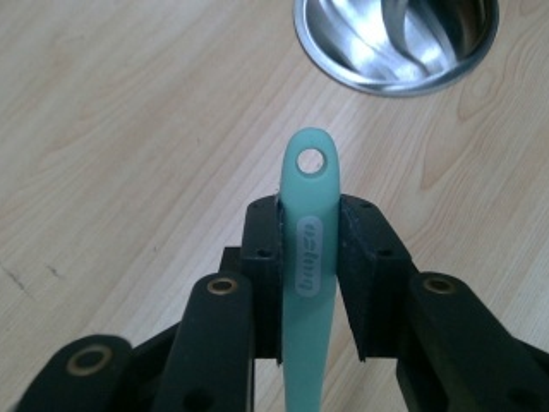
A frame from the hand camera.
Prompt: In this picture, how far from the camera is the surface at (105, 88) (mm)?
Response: Close to 281 millimeters.

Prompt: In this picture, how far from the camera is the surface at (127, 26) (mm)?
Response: It's about 294 millimeters away.

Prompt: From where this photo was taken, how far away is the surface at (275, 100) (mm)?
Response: Depth: 267 millimeters.

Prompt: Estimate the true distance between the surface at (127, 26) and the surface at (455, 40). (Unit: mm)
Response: Looks like 249 millimeters.

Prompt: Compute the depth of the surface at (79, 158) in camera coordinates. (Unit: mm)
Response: The surface at (79, 158) sits about 267 millimeters away.

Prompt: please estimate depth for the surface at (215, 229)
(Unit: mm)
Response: Close to 246 millimeters.

